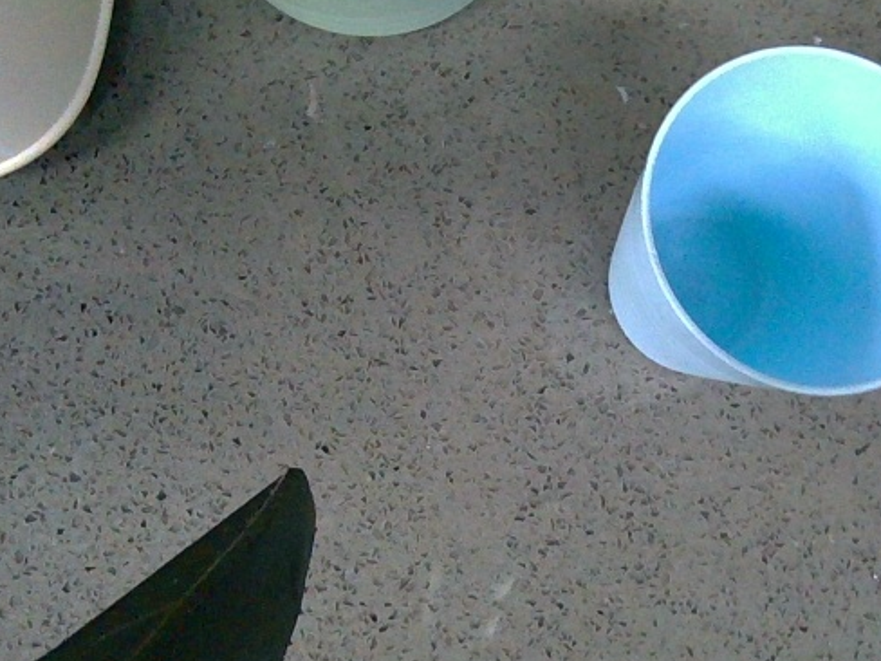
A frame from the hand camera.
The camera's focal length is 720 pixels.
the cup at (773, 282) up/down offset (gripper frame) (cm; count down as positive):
+2.8
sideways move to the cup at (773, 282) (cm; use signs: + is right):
+6.9
